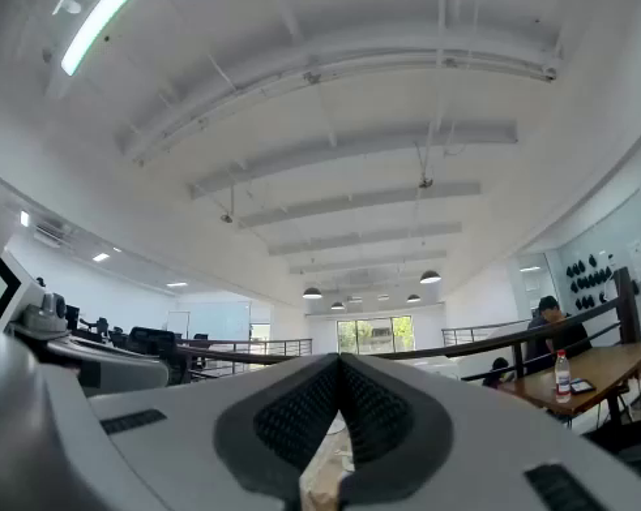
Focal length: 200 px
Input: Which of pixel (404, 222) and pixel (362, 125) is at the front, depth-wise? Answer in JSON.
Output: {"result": "pixel (362, 125)"}
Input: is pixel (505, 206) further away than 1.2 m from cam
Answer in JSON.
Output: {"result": true}
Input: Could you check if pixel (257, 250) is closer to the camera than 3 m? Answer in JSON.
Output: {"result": false}
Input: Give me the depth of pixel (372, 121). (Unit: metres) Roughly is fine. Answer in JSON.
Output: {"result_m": 2.2}
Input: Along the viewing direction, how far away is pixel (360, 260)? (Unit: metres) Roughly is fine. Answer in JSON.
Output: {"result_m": 6.2}
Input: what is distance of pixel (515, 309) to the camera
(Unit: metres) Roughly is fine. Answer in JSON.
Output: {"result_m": 2.7}
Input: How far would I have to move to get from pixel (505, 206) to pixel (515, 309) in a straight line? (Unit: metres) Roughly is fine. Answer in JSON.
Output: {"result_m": 2.0}
